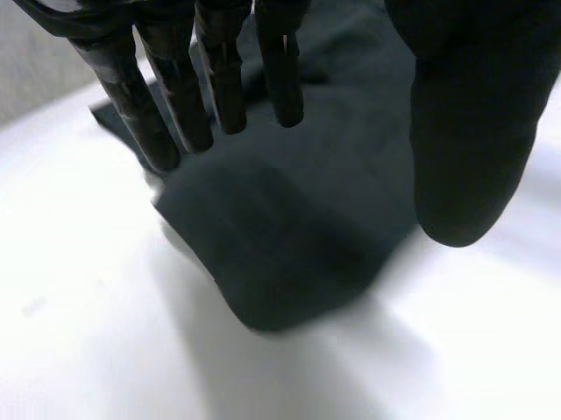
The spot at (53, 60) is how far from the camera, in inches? 25.4 inches
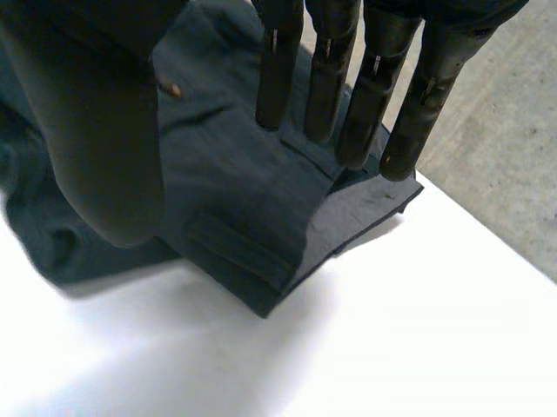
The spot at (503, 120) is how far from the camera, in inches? 21.0 inches
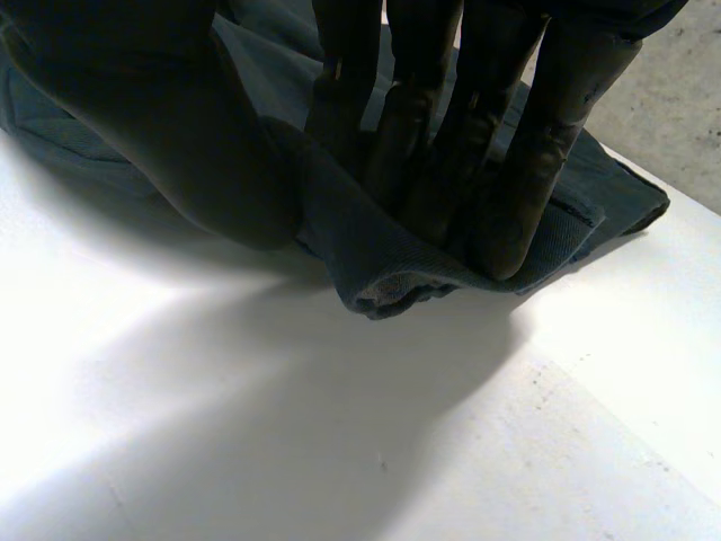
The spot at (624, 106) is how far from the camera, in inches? 23.8 inches
